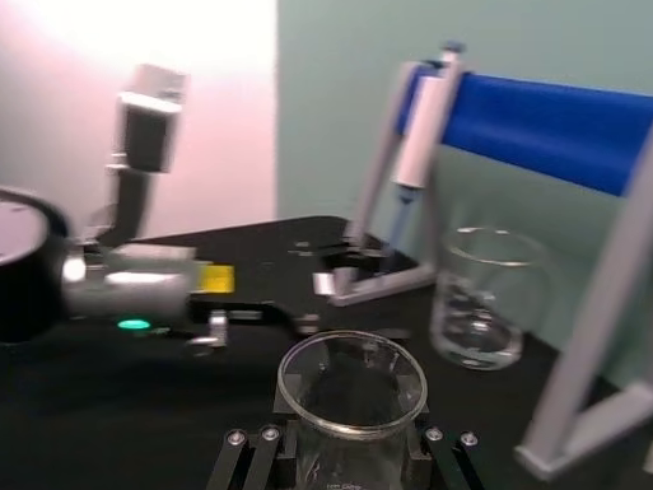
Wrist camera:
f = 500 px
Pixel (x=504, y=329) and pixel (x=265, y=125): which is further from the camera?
Pixel (x=265, y=125) is further.
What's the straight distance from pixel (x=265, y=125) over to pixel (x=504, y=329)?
Somewhere around 74 centimetres.
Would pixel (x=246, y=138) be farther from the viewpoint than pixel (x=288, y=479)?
Yes.
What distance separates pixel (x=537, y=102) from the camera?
Maybe 40 centimetres.
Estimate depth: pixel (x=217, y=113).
Somewhere near 102 centimetres.
